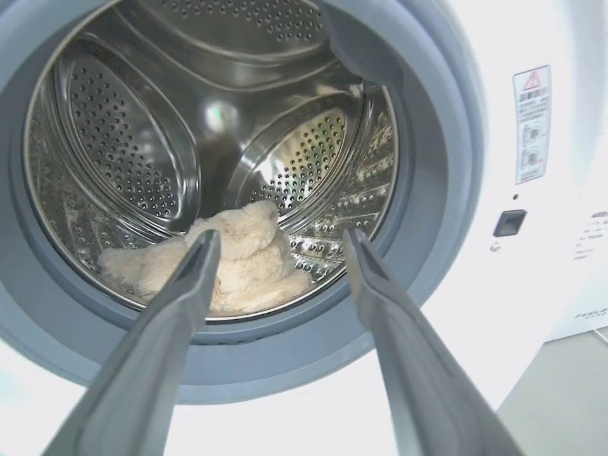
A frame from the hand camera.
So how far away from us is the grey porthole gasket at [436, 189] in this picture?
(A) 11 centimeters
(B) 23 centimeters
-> B
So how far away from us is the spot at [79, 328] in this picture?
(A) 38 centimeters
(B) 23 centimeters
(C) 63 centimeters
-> B
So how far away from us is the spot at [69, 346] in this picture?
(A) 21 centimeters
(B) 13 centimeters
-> A
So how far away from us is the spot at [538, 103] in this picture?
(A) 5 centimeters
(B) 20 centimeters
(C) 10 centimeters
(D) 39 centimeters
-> B
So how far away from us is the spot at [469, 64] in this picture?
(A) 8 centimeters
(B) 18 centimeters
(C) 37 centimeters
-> B
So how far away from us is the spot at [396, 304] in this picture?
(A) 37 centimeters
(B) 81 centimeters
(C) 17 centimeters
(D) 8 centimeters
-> D
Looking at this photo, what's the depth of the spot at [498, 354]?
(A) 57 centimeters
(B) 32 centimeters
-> B
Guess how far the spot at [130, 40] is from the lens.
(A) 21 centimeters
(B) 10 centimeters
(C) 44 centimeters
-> C
